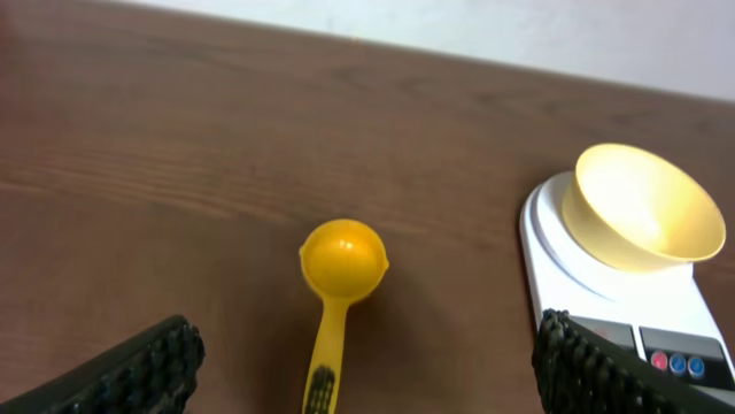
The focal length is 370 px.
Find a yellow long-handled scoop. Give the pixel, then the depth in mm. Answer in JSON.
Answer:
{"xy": [342, 258], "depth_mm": 291}

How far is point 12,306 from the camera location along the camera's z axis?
0.26 m

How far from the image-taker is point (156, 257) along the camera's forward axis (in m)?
0.29

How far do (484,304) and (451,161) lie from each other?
16.7cm

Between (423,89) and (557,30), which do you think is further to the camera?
(557,30)

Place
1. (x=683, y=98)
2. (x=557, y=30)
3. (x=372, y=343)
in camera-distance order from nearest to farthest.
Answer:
(x=372, y=343), (x=557, y=30), (x=683, y=98)

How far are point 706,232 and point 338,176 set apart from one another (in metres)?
0.32

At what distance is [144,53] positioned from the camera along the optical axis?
46.4 centimetres

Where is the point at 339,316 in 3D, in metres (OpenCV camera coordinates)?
(-0.022, 0.077, 0.264)

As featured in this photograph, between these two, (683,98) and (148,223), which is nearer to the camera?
(148,223)

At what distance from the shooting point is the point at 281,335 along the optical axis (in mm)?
271

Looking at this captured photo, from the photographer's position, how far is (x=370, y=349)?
274 millimetres

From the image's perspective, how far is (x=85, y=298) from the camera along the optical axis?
0.880 feet

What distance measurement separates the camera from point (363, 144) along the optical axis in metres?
0.41

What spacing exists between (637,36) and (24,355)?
0.76m

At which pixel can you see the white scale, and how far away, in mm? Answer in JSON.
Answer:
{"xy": [673, 334], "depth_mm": 292}

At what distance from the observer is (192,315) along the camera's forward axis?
0.889 feet

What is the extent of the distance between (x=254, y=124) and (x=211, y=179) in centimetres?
8.8

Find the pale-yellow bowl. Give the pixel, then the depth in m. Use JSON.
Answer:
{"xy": [645, 209], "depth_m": 0.340}

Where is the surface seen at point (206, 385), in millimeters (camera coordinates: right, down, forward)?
(-108, 117, 244)
